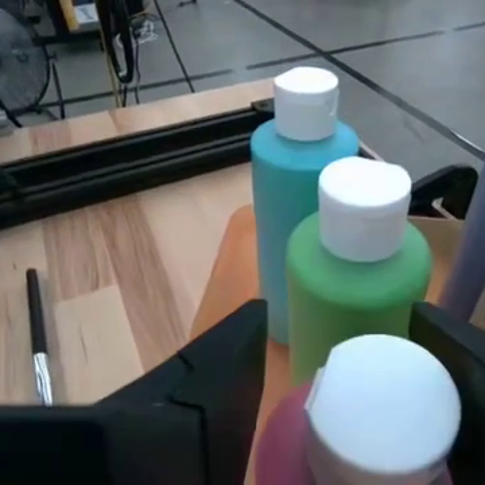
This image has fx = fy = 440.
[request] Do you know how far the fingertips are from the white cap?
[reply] 3.2 centimeters.
